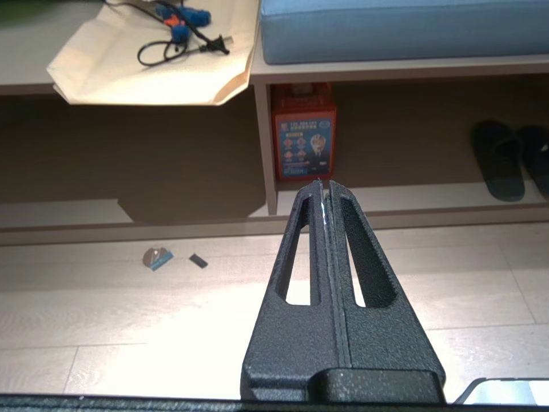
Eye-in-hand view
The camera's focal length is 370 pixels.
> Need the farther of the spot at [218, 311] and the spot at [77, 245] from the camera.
The spot at [77, 245]
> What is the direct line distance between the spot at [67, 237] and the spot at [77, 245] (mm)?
Roughly 30 mm
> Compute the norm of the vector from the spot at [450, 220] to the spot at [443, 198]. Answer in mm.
Roughly 64 mm
